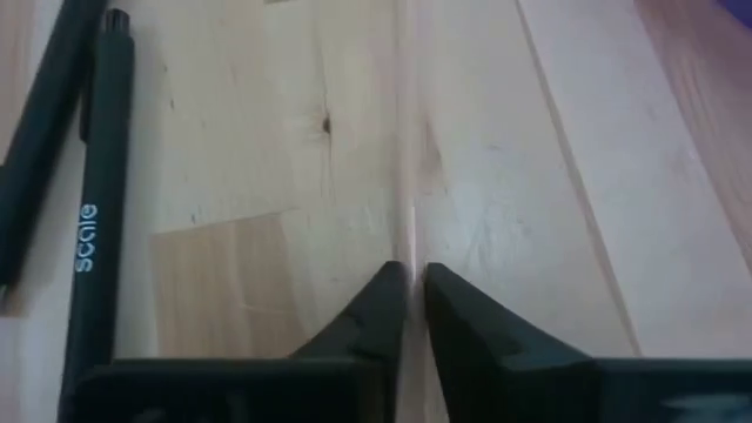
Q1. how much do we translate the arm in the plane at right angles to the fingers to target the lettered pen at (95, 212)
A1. To point right at the lettered pen at (95, 212), I need to shift 80mm to the left and 23mm up.

